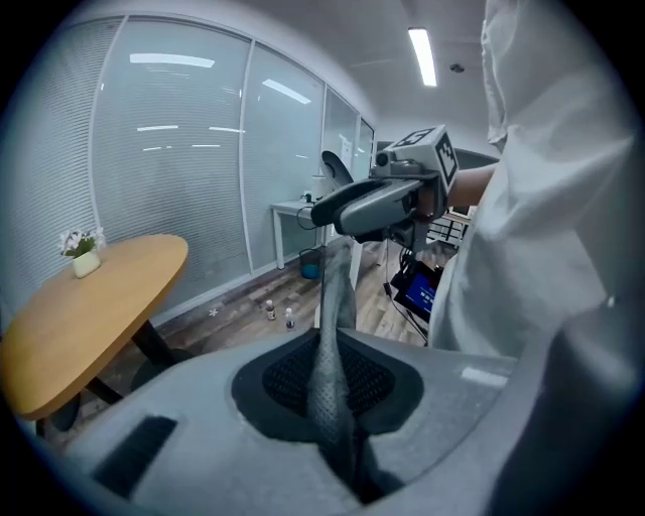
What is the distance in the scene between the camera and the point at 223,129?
0.845 m

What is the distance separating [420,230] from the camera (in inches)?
6.18

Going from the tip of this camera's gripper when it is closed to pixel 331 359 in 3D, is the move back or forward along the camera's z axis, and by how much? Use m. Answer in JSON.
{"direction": "back", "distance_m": 0.027}

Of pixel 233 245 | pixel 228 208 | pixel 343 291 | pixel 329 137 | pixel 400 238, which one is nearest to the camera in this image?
pixel 343 291

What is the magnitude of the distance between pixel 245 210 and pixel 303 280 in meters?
0.903

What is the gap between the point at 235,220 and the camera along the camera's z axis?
121.7 centimetres

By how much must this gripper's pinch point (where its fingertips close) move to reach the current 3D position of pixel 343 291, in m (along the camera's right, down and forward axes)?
(0.010, -0.022, 0.014)

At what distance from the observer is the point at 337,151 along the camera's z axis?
2058mm

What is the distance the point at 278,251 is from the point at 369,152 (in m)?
3.079

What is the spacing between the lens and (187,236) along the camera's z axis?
924 millimetres

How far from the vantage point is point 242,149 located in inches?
40.86

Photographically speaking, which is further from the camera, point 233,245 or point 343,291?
point 233,245

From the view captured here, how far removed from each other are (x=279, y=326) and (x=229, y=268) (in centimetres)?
73.7

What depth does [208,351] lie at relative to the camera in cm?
76.8

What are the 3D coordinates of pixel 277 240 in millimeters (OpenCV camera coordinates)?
(-490, -149, 1632)

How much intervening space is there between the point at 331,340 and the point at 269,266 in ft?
5.660

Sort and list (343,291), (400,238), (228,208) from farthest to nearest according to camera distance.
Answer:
(228,208)
(400,238)
(343,291)

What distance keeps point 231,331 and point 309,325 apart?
59.0 cm

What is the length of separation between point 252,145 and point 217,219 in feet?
2.319

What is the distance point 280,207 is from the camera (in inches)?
54.79

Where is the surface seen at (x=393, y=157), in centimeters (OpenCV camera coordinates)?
(9.0, -12.1, 16.2)

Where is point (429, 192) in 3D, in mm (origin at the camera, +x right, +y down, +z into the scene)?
(113, -64, 133)

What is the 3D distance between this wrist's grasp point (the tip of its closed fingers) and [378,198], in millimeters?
109

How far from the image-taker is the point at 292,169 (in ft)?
5.037

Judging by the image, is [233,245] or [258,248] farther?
[258,248]

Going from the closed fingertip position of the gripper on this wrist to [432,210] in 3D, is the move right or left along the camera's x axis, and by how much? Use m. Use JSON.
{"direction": "right", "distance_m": 0.110}

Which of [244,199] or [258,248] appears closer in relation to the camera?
[244,199]
